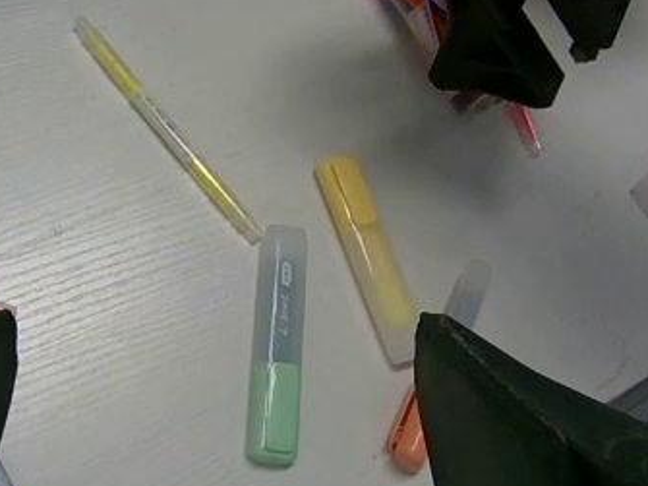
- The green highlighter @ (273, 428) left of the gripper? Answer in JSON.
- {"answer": false}
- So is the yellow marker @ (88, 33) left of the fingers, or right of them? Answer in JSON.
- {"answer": "left"}
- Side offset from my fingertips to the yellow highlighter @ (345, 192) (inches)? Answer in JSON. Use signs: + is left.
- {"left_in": -2.4}
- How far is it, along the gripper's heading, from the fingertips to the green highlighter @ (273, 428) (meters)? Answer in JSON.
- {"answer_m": 0.076}
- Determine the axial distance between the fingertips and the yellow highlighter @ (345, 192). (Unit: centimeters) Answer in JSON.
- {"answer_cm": 19.7}
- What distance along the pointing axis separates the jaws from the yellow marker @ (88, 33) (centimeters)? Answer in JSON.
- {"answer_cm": 26.5}
